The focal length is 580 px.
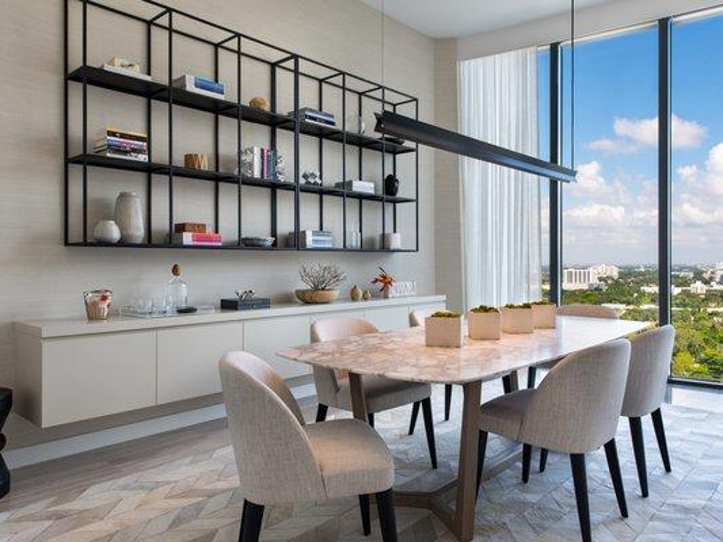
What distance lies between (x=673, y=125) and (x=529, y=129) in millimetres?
1239

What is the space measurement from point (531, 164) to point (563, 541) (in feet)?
7.71

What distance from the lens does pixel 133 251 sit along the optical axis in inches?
147

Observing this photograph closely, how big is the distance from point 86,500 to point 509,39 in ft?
17.3

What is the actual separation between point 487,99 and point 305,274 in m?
2.68

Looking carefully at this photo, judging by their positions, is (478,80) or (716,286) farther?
(478,80)

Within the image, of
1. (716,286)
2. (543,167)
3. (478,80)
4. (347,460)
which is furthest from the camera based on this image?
(478,80)

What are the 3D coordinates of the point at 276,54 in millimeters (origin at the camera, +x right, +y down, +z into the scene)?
(-661, -1677, 4543)

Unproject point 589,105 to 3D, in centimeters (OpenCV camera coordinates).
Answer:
(213, -155, 538)

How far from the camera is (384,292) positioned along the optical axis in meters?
5.16

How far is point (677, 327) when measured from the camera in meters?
5.01

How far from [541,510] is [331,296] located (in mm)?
2351

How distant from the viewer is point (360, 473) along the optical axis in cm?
183

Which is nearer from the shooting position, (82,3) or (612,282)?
(82,3)

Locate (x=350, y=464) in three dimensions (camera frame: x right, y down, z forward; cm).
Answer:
(-3, 61, 186)

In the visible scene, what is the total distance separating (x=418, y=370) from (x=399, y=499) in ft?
2.52

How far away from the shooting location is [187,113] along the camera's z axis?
3996 millimetres

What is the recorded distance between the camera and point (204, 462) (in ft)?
10.6

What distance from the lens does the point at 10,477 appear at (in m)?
2.97

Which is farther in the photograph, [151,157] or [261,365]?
[151,157]

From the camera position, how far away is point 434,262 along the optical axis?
6143 mm

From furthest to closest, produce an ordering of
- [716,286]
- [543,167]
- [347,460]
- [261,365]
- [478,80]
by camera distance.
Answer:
[478,80], [716,286], [543,167], [261,365], [347,460]

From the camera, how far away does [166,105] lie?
3884 millimetres
